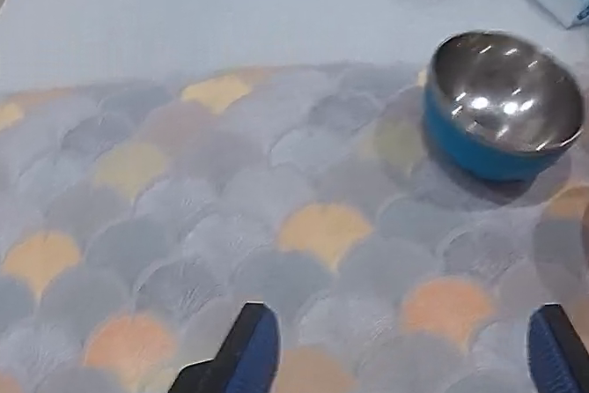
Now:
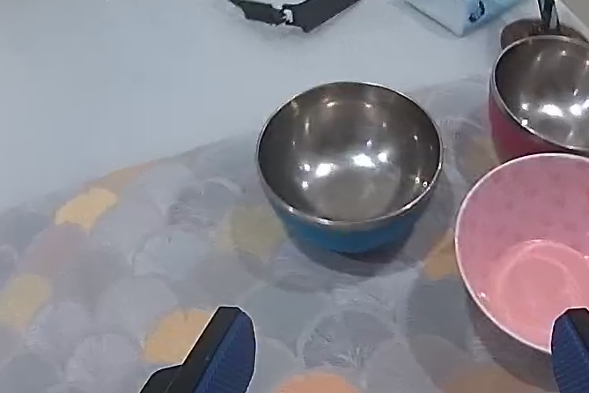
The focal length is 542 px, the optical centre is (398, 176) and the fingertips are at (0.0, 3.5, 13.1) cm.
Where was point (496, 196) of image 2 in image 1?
out of view
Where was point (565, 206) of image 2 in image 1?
out of view
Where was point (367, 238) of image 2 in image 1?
[513, 167]
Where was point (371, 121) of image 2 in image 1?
[529, 70]
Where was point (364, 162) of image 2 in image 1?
[511, 106]
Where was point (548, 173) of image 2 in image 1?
out of view
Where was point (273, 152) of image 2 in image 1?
[447, 72]
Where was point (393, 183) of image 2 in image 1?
[532, 129]
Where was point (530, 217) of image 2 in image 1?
out of view
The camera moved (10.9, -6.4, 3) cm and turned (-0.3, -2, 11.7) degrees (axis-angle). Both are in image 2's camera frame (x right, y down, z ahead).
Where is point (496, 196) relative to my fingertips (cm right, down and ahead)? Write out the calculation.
In image 1: out of view, so can't triangulate
Depth ≈ 33.4 cm
Right of the camera ≈ 6.2 cm
Down from the camera ≈ 1.2 cm
Offset = (right, down, depth) − fingertips = (6.2, 1.2, 33.4) − (0.0, 3.5, 13.1) = (6.2, -2.3, 20.3) cm
Between the fingers? no
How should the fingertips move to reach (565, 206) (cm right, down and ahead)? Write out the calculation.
In image 1: out of view, so can't triangulate
Depth ≈ 35.2 cm
Right of the camera ≈ 11.3 cm
Down from the camera ≈ 2.0 cm
Offset = (right, down, depth) − fingertips = (11.3, 2.0, 35.2) − (0.0, 3.5, 13.1) = (11.3, -1.5, 22.1) cm
Between the fingers? no
